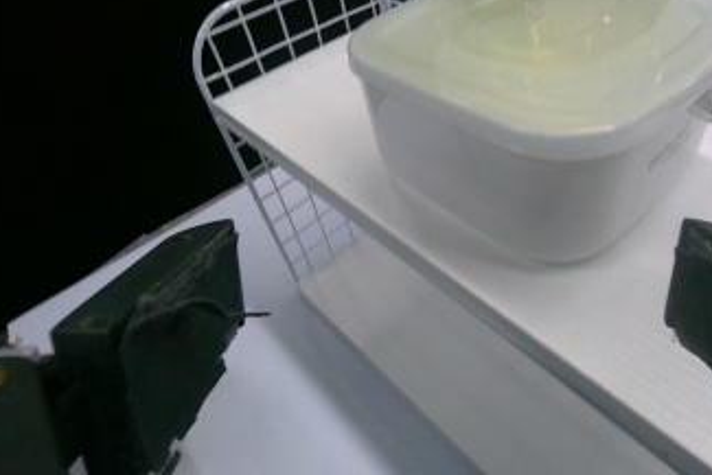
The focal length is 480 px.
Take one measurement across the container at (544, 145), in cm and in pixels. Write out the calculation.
Real size: about 12.2 cm
Edges: (374, 129), (703, 123)
Apparent size = sqrt((703 - 374)^2 + (129 - 123)^2) = 329 px
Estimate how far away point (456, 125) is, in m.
0.149
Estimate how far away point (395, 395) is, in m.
0.359
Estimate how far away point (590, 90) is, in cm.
14.1
